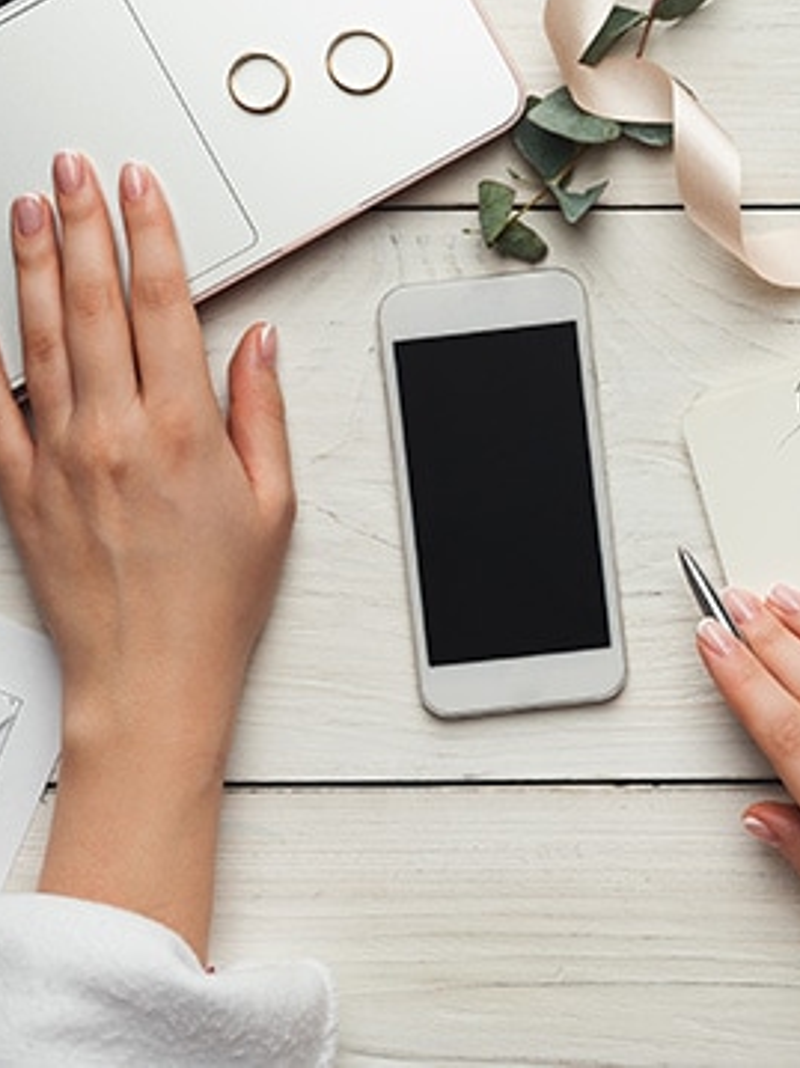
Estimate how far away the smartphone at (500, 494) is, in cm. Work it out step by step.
Opposite edges: (477, 278), (525, 713)
Real size across the view: about 18.1 cm
Size in pixels = sqrt((525 - 477)^2 + (713 - 278)^2) = 438 px
Focal length: about 1910 px
Depth = focal length * real size / size in pixels = 1910 * 18.1 / 438 = 78.9 cm
